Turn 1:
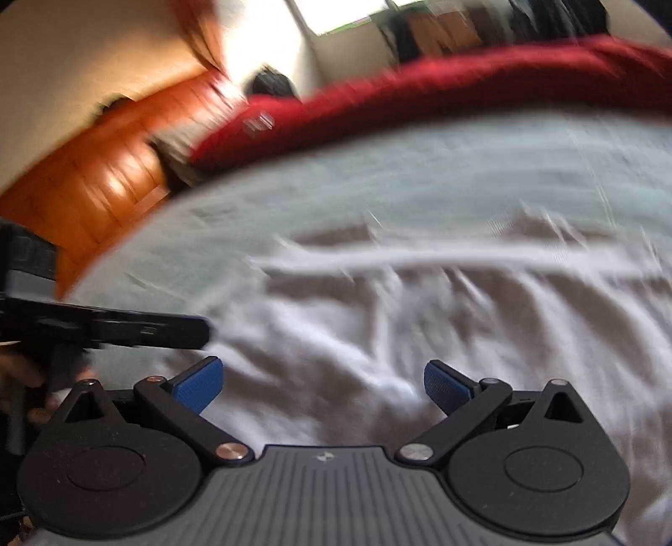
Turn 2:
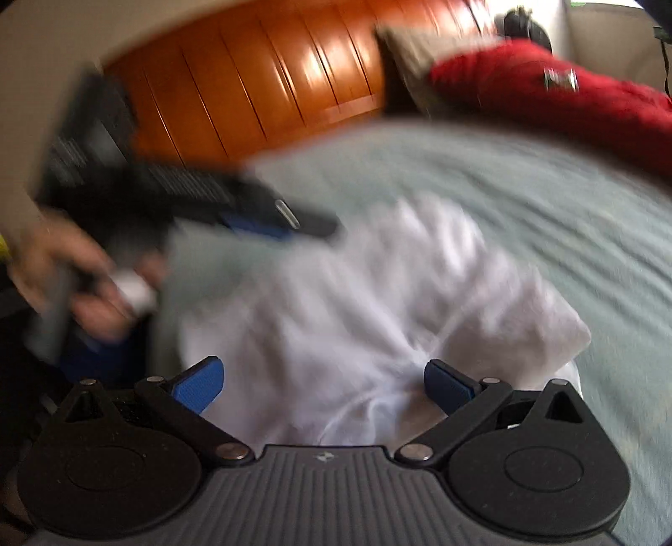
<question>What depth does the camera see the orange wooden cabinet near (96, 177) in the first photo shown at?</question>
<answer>About 3.3 ft</answer>
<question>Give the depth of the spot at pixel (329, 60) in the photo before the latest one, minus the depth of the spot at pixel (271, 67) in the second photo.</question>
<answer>4.9 ft</answer>
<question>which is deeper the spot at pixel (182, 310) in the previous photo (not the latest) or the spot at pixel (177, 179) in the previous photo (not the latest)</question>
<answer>The spot at pixel (177, 179) in the previous photo (not the latest)</answer>
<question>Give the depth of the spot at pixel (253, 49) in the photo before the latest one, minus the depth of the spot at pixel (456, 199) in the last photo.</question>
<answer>4.6 ft</answer>
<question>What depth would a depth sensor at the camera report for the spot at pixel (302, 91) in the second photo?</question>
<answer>About 2.6 ft</answer>
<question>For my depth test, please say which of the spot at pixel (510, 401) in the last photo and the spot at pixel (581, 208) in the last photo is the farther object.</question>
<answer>The spot at pixel (581, 208) in the last photo</answer>
